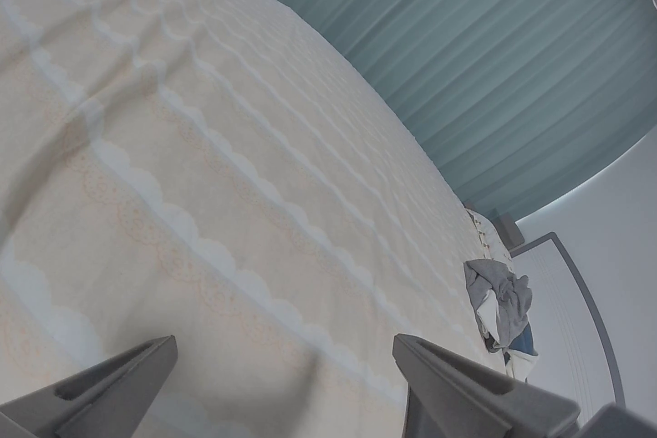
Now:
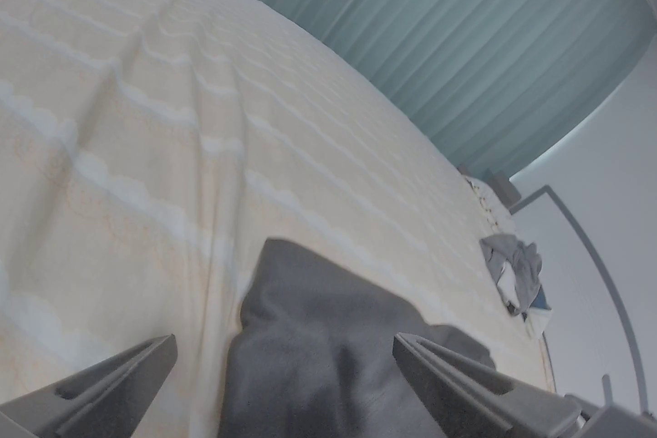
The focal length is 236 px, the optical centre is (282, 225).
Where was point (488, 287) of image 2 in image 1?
[462, 308]
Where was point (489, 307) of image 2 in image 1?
[457, 328]
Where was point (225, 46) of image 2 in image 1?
[213, 18]
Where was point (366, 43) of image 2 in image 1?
[386, 63]
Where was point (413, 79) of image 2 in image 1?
[428, 106]
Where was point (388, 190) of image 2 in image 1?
[342, 162]
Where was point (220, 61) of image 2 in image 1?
[196, 23]
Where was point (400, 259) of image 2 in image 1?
[324, 216]
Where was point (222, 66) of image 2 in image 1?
[195, 26]
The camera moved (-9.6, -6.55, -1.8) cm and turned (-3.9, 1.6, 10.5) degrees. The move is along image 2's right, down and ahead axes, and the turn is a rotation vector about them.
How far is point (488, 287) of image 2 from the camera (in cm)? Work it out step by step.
Match in image 1: (462, 308)
Lens distortion: too large to triangulate
Estimated depth ≈ 40.8 cm
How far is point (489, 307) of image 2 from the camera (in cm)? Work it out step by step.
Match in image 1: (457, 328)
Lens distortion: too large to triangulate
Estimated depth ≈ 35.3 cm
